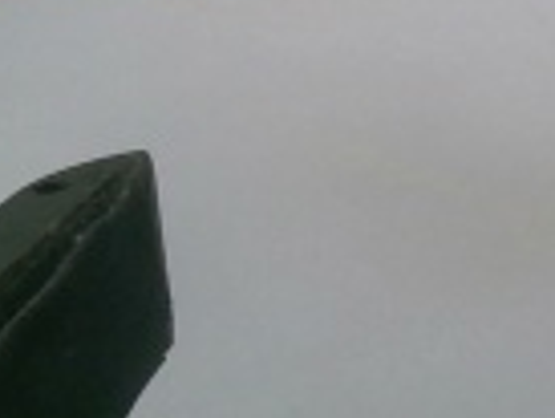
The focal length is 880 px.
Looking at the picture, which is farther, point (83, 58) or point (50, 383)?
point (83, 58)

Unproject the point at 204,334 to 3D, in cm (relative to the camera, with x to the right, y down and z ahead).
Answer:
(-1.6, 3.0, 22.3)

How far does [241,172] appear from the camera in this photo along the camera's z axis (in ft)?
0.92

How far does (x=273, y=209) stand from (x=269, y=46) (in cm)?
11.2

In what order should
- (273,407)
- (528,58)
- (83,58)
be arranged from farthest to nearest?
(83,58) > (528,58) > (273,407)

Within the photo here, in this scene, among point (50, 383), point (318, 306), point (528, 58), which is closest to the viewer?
point (50, 383)

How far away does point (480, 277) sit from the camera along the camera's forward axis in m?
0.23

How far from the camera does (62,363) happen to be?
0.260 feet

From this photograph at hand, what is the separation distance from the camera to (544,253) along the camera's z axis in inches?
9.09

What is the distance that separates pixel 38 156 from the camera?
0.30 metres

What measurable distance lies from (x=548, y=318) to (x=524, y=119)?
0.10m

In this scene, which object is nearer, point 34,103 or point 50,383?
point 50,383

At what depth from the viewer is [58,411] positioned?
7.9 cm

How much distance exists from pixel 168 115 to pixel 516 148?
11.9 cm

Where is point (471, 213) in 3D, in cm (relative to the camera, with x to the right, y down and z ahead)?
(5.6, 0.2, 25.0)

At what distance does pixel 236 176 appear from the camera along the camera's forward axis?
0.917 ft

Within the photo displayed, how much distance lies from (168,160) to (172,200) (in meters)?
0.02

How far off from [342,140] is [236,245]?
6.0 cm

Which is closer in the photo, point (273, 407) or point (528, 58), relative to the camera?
point (273, 407)

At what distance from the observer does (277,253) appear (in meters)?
0.25

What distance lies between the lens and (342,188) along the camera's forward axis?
26.8 cm

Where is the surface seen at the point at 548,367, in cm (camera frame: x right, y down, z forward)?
(6.2, 3.7, 19.8)
